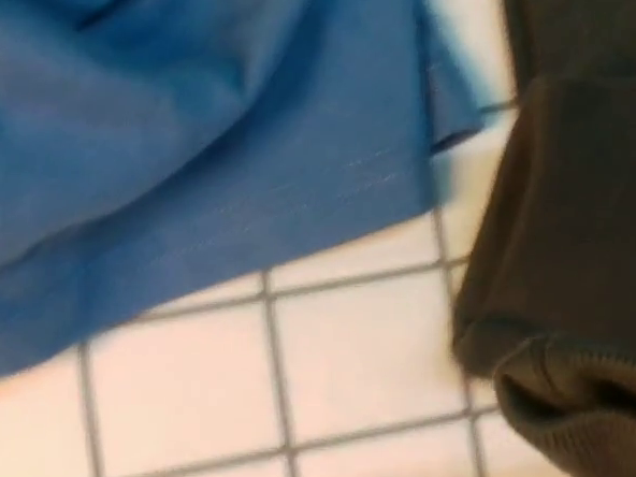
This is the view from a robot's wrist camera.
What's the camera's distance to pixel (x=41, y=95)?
Approximately 21.9 cm.
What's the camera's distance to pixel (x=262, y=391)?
Approximately 25.7 cm.
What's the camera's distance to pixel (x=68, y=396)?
Approximately 26.0 cm.
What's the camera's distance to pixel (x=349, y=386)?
Approximately 25.6 cm.
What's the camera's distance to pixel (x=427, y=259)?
Approximately 26.1 cm.
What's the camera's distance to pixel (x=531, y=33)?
Approximately 27.1 cm.
